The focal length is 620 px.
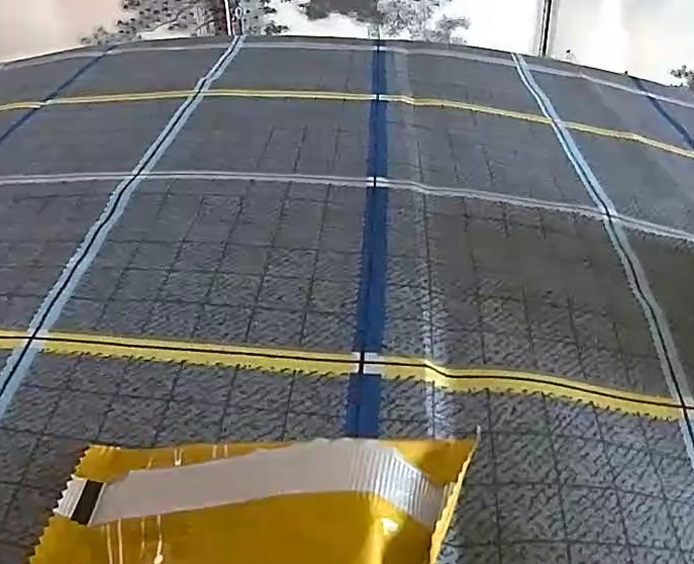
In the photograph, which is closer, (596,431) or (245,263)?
(596,431)

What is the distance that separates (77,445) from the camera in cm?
14.5

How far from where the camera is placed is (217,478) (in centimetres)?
10.9

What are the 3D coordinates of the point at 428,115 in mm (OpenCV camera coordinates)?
(46, -91, 328)

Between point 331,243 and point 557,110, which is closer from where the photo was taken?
point 331,243

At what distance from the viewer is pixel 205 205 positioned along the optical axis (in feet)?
0.79

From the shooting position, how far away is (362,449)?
10.5 centimetres

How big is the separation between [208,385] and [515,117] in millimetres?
254

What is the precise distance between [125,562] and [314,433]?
0.06 meters

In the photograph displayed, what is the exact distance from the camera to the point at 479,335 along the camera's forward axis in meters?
0.19

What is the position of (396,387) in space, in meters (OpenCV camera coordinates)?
(0.014, 0.028, 0.168)

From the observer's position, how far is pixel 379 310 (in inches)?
7.62

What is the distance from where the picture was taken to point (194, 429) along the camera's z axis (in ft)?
0.50

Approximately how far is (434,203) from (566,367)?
0.312 feet

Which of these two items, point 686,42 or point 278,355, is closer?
point 278,355

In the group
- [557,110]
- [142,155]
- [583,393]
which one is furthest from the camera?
[557,110]

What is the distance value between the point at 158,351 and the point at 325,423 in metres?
0.06

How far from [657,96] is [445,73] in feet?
0.58

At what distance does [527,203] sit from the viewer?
0.845 feet

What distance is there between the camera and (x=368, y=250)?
220mm

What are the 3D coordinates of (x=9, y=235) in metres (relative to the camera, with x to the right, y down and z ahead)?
(-0.135, -0.024, 0.227)

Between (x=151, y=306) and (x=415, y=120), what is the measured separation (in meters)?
0.19

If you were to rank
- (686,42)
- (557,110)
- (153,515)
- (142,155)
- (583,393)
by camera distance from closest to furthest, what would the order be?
(153,515)
(583,393)
(142,155)
(557,110)
(686,42)
